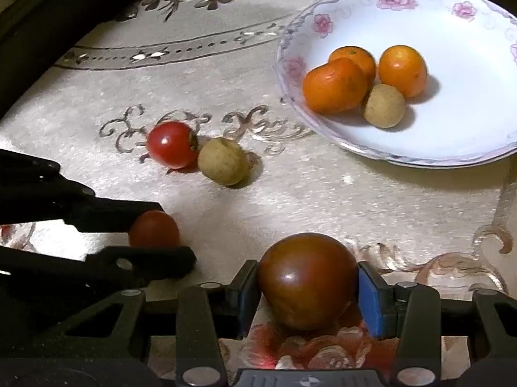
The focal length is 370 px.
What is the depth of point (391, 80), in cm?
20.3
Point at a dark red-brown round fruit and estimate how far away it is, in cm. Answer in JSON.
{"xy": [305, 273], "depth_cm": 12.1}
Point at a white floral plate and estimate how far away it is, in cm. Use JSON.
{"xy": [491, 95], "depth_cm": 21.2}
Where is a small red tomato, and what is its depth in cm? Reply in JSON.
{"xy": [170, 142], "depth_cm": 20.4}
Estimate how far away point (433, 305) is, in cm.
8.3
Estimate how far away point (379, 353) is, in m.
0.15
